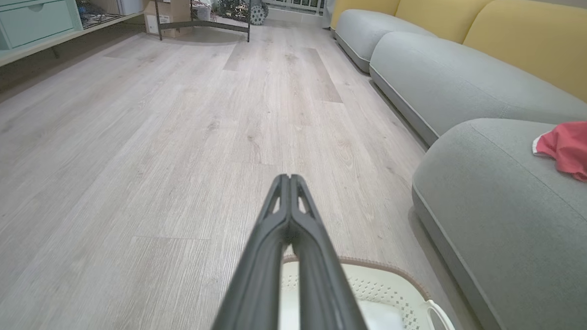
Question: Length of the straight line joining point column 433, row 66 and point column 456, row 219 in centimetres?
Answer: The distance is about 81.0 cm.

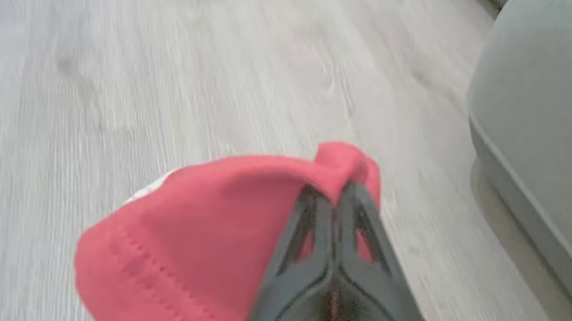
Question: Length of the straight line joining point column 478, row 271 and point column 18, row 121 in centimetres?
Answer: The distance is about 64.4 cm.

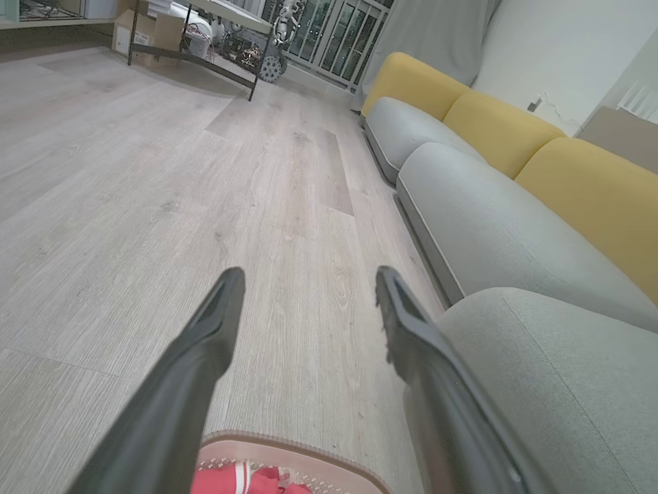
Question: Length of the straight line joining point column 214, row 134 and point column 374, row 379 in centimetres?
Answer: The distance is about 126.5 cm.

